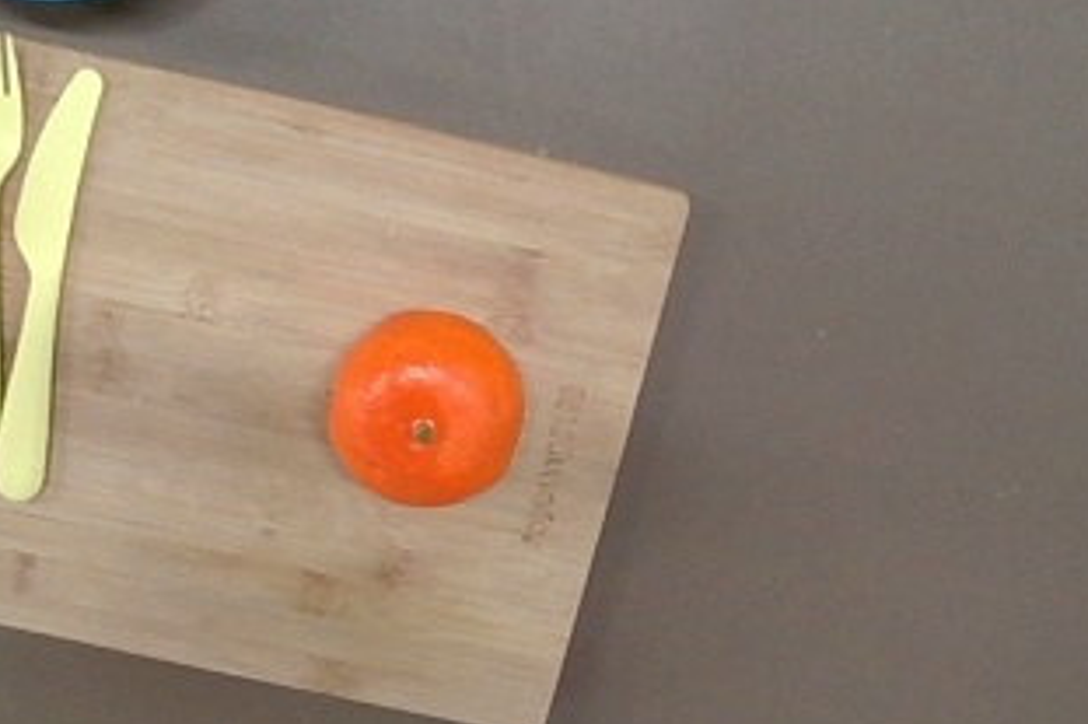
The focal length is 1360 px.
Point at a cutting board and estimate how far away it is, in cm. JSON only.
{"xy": [197, 529], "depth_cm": 56.4}
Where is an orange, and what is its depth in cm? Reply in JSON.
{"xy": [425, 407], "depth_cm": 48.8}
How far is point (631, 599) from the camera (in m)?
0.582
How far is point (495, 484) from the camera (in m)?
0.557
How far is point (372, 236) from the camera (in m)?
0.528
